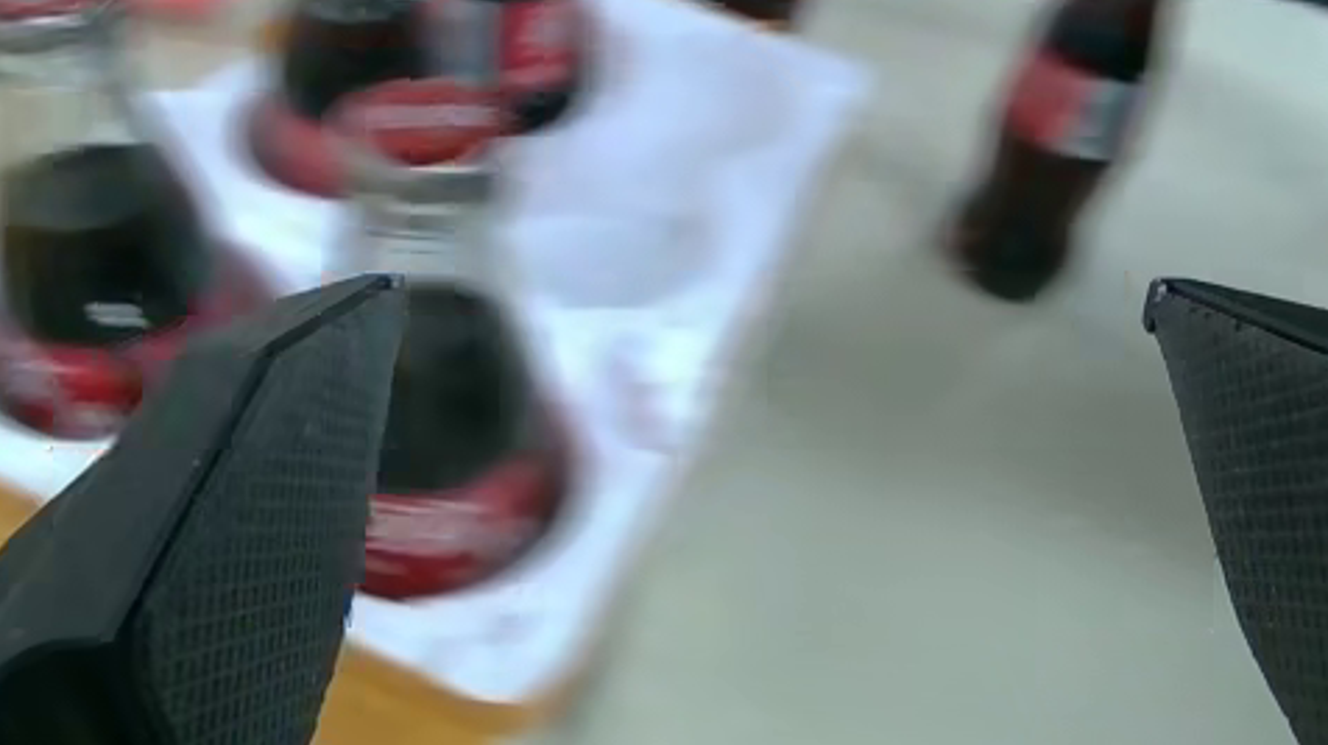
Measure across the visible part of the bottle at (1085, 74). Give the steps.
Physical size: about 4.3 cm
Edge pixels: (1032, 48), (1143, 102)
Size in pixels = sqrt((1143 - 1032)^2 + (102 - 48)^2) = 123 px
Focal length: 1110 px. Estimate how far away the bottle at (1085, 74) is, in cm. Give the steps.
Depth = focal length * physical size / size in pixels = 1110 * 4.3 / 123 = 38.8 cm
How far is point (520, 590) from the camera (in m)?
0.217
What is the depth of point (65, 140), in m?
0.213
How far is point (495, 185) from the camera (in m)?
0.185
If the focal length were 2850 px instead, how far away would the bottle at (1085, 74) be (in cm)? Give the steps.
Depth = focal length * physical size / size in pixels = 2850 * 4.3 / 123 = 99.6 cm
